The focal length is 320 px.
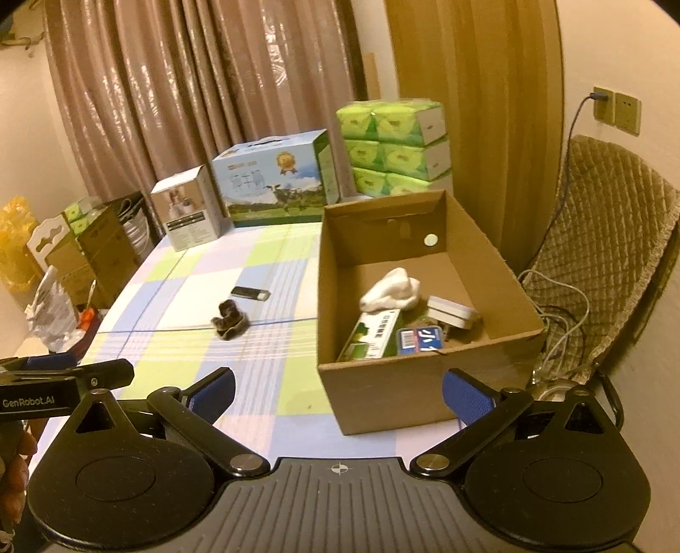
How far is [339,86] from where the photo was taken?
4.248ft

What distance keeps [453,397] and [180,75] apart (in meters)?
1.788

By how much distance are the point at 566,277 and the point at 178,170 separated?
1.852 meters

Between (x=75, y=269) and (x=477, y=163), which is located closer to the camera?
(x=477, y=163)

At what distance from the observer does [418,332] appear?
1.199 ft

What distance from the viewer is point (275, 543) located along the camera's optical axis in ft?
0.120

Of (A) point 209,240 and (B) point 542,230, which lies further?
(B) point 542,230

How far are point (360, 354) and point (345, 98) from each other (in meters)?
1.406

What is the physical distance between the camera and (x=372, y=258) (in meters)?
0.574

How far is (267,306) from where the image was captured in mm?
548

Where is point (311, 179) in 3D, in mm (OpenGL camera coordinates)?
(-63, 259, -680)

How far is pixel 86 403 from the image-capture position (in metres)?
0.063

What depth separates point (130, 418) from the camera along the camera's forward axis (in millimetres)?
71

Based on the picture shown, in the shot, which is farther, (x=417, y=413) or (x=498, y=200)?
(x=498, y=200)

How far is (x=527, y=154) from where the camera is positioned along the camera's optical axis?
2.417ft

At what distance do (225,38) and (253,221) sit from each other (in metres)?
1.131

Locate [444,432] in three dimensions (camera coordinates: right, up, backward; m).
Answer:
(0.117, -0.153, -0.319)

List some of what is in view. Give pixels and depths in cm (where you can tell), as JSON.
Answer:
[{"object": "green carton", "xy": [372, 336], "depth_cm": 38.7}, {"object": "dark brown scrunchie", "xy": [228, 320], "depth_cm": 49.6}, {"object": "quilted chair", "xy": [612, 238]}, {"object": "white cloth", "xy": [391, 290], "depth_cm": 42.9}, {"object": "blue packet", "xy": [421, 339], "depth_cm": 35.7}, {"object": "open cardboard box", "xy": [383, 391], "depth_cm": 28.2}]
